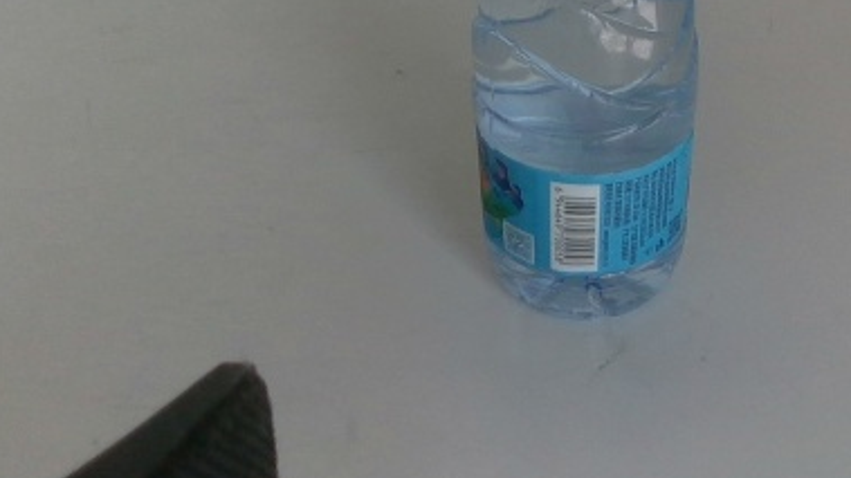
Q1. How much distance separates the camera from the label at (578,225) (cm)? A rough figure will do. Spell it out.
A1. Twenty-nine centimetres.

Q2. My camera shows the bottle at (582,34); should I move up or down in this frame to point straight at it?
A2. Up.

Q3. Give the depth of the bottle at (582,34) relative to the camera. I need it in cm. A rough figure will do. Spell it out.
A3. Twenty-six centimetres.

